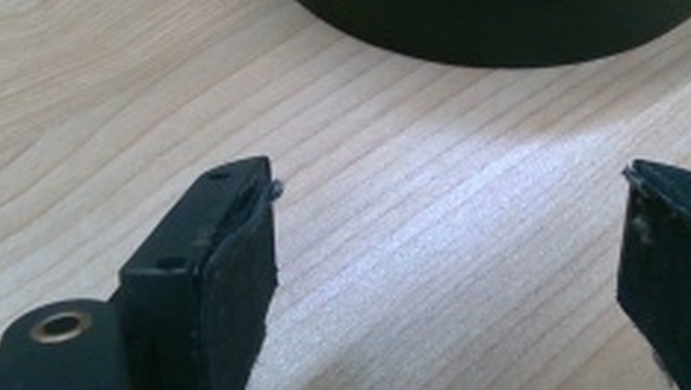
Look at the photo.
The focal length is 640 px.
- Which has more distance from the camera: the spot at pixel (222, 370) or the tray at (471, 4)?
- The tray at (471, 4).
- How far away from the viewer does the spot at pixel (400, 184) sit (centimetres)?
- 14.4 cm.
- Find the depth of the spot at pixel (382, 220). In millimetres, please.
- 139 mm.
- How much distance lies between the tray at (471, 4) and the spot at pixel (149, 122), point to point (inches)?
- 3.2 in.
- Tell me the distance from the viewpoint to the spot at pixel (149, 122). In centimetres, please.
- 15.9 cm.
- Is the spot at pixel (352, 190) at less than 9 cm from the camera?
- No.
